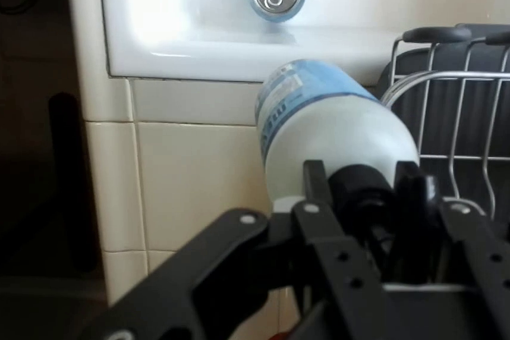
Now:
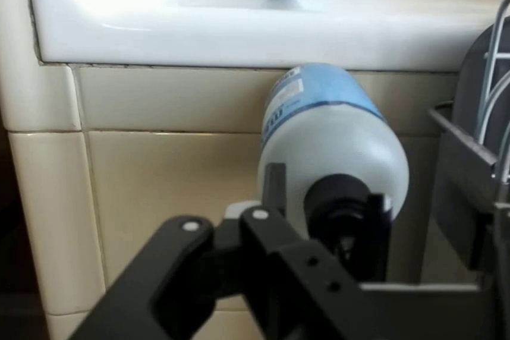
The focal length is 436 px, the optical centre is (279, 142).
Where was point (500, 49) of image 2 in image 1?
[396, 73]
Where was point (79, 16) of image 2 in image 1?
[136, 48]
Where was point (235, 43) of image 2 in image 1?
[235, 66]
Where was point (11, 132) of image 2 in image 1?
[87, 121]
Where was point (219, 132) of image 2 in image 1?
[224, 124]
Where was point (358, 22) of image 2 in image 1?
[315, 53]
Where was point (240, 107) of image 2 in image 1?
[238, 108]
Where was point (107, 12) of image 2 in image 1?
[154, 45]
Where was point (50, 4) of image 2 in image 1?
[118, 40]
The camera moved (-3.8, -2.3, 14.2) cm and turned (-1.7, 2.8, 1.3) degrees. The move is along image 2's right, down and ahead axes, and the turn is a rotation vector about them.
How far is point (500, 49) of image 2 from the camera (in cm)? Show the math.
Match in image 1: (396, 73)
Lens distortion: small
Corrected for the turn = (396, 73) rotated by (1.7, -2.8, -1.3) degrees = (372, 58)
Shift in x = 372 - 500 = -128 px
Pixels from centre = 372 - 279 = 93 px
Depth = (focal length · move right - pixels from centre · move ahead) / shift = (436 · (-3.8) - 93 · 14.2) / (-128) = (-1656.8 - 1320.6) / (-128) = -2977.4 / (-128) = 23.3 cm
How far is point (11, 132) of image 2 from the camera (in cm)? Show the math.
Match in image 1: (87, 121)
Lens distortion: small
Corrected for the turn = (87, 121) rotated by (1.7, -2.8, -1.3) degrees = (60, 112)
Shift in x = 60 - 11 = 49 px
Pixels from centre = 60 - 279 = -219 px
Depth = (focal length · move right - pixels from centre · move ahead) / shift = (436 · (-3.8) - (-219) · 14.2) / 49 = (-1656.8 - (-3109.8)) / 49 = 1453 / 49 = 29.7 cm
